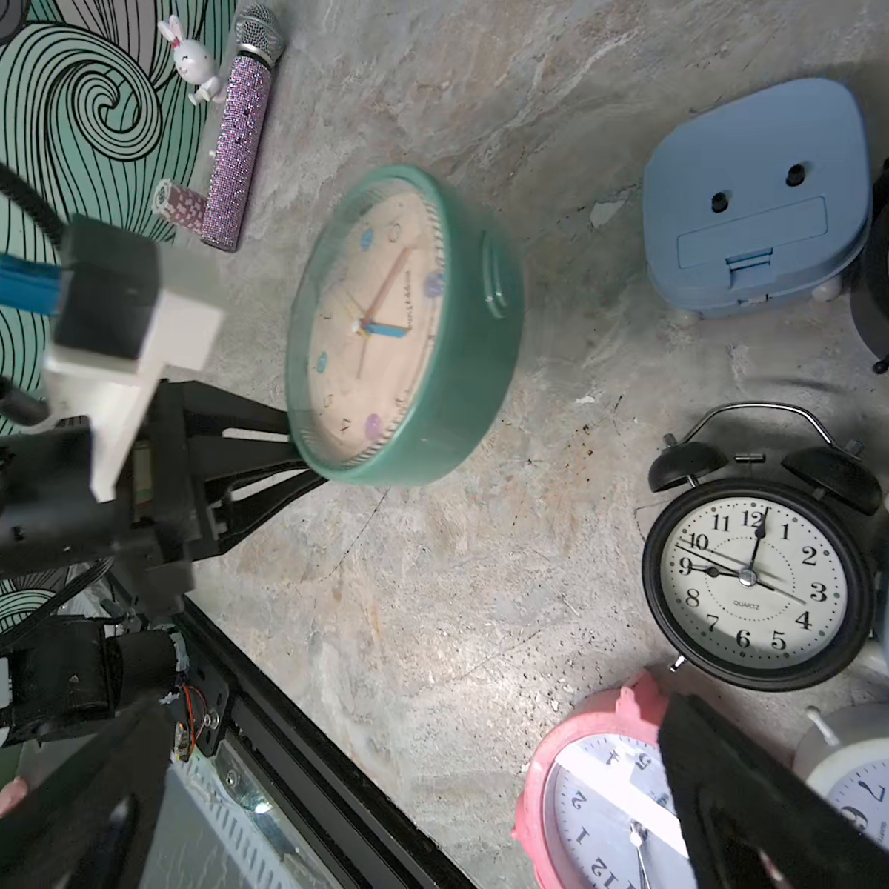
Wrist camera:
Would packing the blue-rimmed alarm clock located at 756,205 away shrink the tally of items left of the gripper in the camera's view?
No

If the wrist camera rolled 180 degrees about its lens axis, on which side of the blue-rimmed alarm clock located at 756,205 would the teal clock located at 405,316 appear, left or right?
Right

